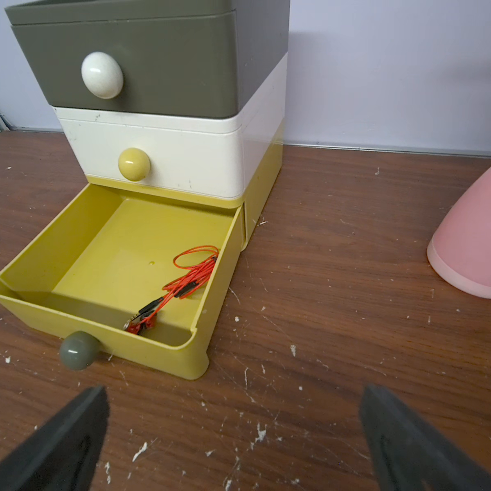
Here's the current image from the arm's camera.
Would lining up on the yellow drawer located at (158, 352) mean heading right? no
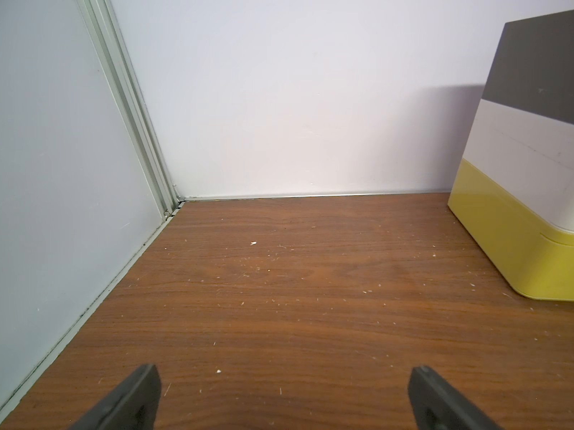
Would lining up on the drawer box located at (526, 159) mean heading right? yes
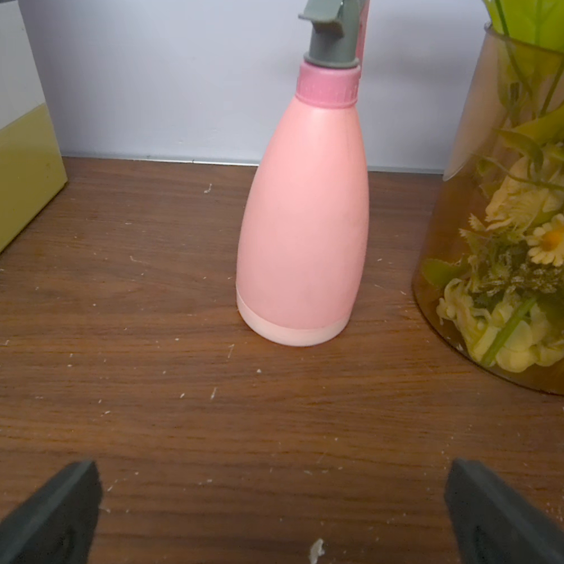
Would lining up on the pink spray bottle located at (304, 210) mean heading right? yes
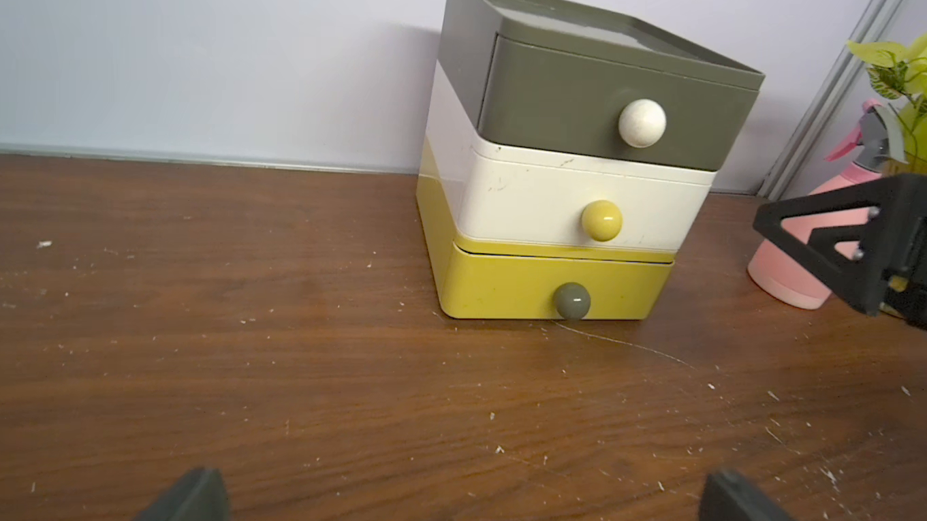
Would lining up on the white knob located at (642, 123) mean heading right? yes
